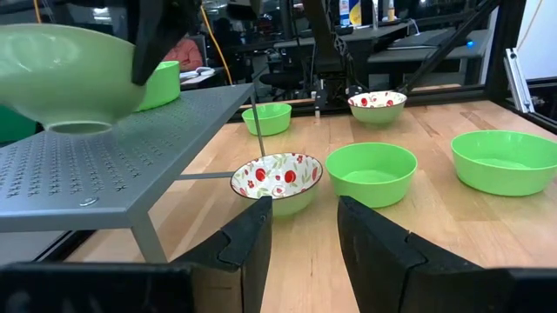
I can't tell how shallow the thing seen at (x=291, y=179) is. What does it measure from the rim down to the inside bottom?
2 in
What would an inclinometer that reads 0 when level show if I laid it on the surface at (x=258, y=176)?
62 deg
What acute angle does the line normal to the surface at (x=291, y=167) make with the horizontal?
24 deg
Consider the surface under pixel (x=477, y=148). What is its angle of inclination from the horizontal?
76 deg
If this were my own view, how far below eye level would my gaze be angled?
25 deg
